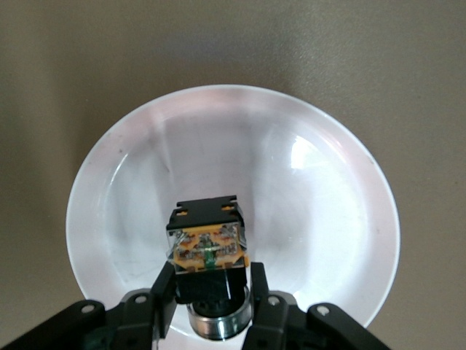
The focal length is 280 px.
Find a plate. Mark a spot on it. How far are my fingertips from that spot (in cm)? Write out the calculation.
Where the fingertips would meet: pixel (216, 278), depth ≈ 16.4 cm
Plate: pixel (313, 191), depth ≈ 16.0 cm
Forward = object depth − fingertip depth = 16.0 − 16.4 = -0.4 cm
Right of the fingertips ≈ 5.6 cm
Down from the fingertips ≈ -5.1 cm
Total distance = √(forward² + right² + down²) = √((-0.4)² + 5.6² + (-5.1)²) = 7.6 cm
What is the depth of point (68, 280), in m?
0.19
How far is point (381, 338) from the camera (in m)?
0.19
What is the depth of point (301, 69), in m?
0.15
